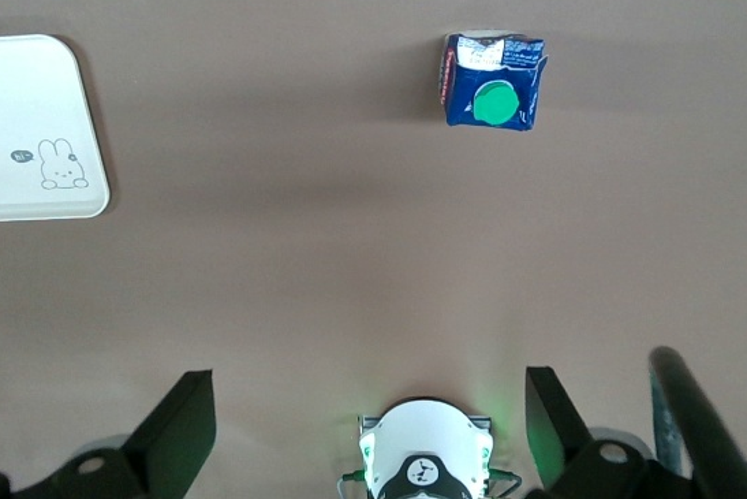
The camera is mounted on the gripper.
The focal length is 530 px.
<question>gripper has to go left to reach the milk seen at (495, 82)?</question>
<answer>no</answer>
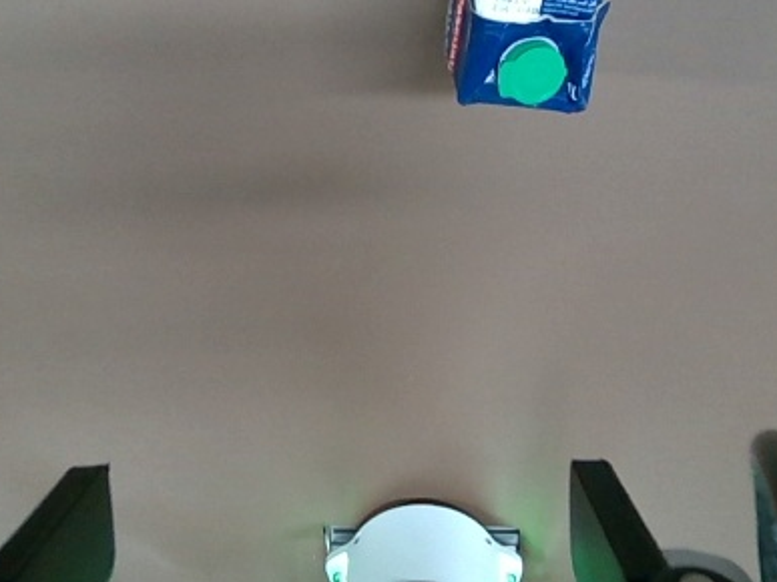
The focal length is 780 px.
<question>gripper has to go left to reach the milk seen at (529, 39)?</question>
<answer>no</answer>
